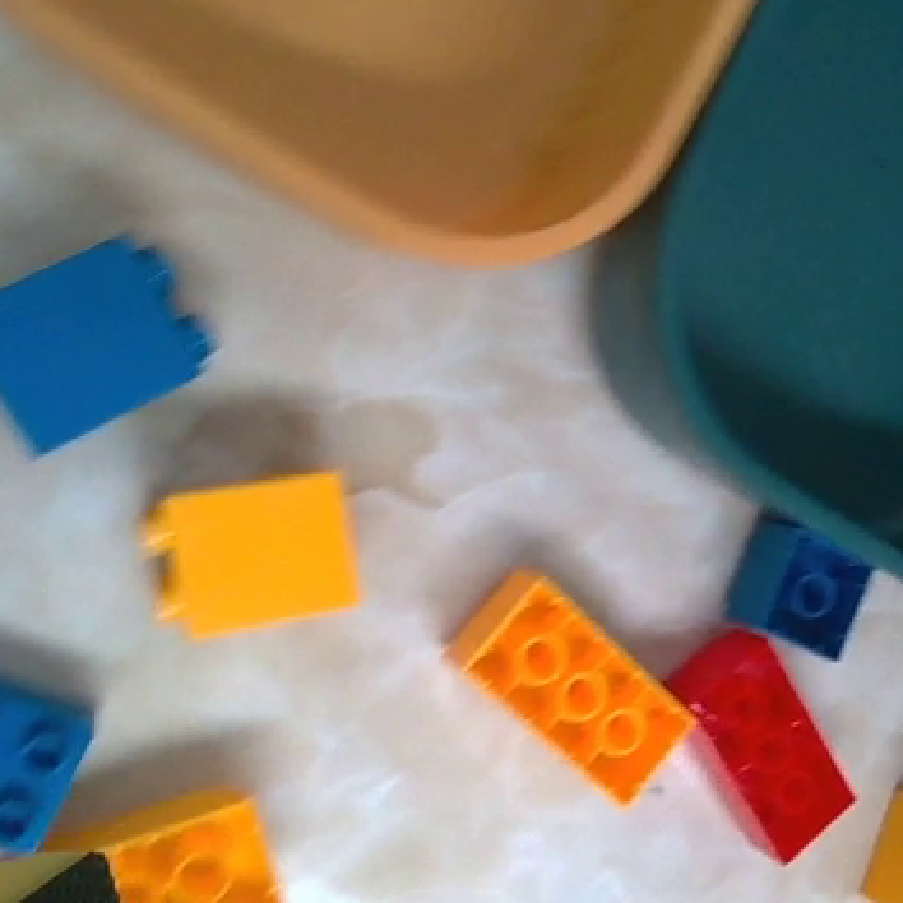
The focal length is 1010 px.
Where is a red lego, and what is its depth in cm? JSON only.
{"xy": [776, 776], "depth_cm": 29.6}
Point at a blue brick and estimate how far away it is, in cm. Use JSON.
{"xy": [80, 343], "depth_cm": 20.2}
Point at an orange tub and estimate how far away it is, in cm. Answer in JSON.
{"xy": [470, 90], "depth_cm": 25.7}
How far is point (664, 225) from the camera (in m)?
0.21
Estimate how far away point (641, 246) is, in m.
0.23
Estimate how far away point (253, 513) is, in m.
0.22
